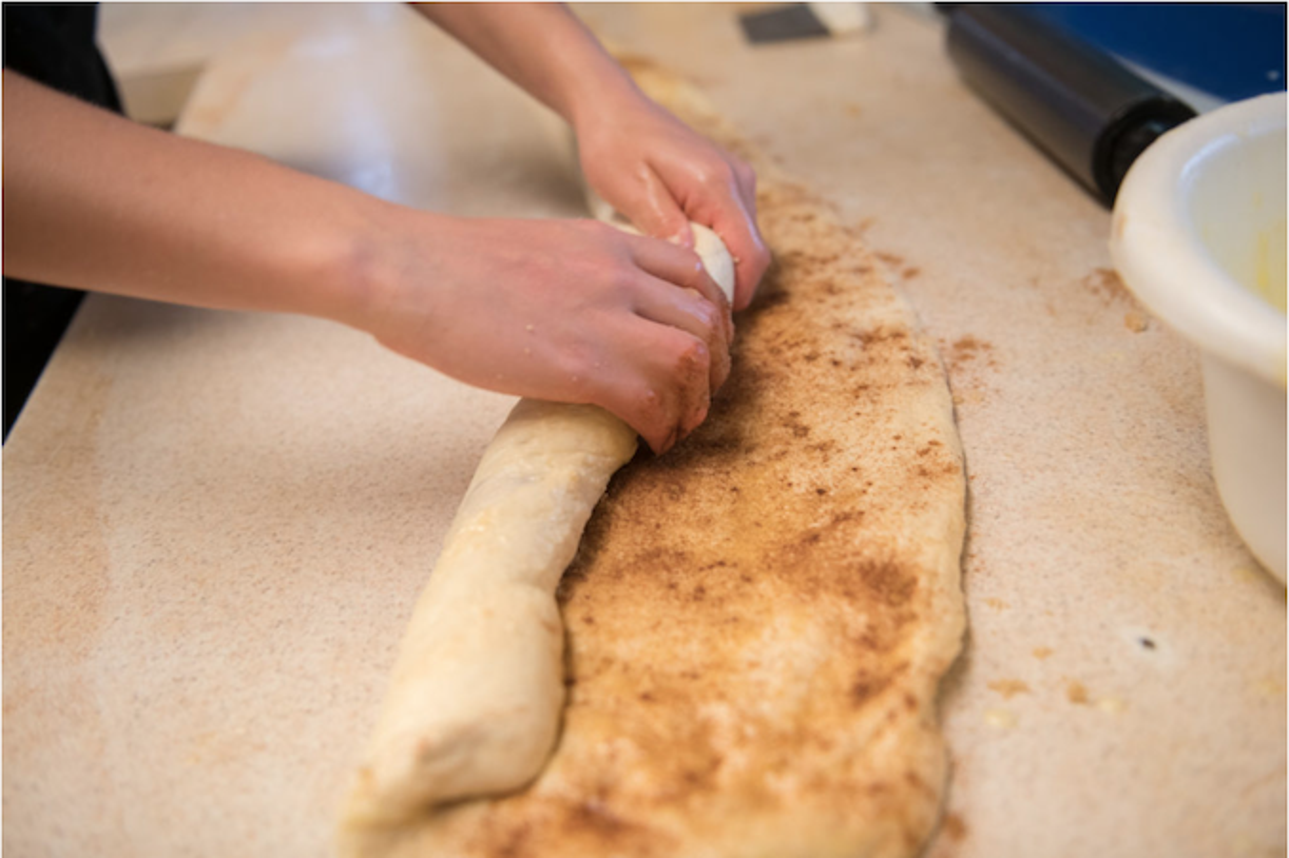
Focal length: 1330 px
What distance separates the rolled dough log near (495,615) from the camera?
0.461 meters
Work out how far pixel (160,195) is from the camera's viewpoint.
0.461 meters
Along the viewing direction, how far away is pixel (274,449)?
0.618 meters
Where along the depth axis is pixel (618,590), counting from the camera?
0.498 meters
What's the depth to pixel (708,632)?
0.478 meters
